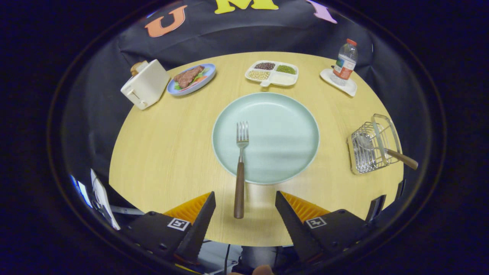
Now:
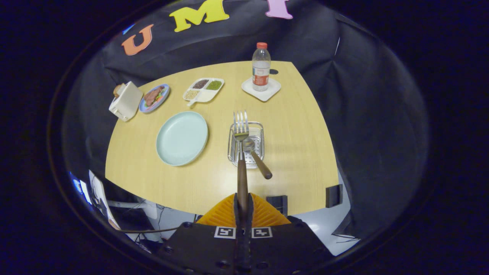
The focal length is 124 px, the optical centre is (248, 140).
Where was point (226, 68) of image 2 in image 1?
[285, 56]
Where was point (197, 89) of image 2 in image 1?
[265, 70]
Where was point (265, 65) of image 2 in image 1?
[353, 60]
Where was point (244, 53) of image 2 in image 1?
[294, 46]
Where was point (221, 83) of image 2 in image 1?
[294, 69]
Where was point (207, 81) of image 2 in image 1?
[272, 64]
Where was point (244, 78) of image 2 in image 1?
[315, 69]
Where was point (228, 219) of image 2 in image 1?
on the gripper
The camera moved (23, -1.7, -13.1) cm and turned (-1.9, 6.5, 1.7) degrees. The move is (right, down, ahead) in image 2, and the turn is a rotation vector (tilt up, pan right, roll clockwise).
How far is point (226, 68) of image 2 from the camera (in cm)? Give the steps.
Match in image 1: (285, 56)
Lens distortion: too large to triangulate
Depth ~ 55.4 cm
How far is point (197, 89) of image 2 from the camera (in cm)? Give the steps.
Match in image 1: (265, 70)
Lens distortion: too large to triangulate
Depth ~ 45.9 cm
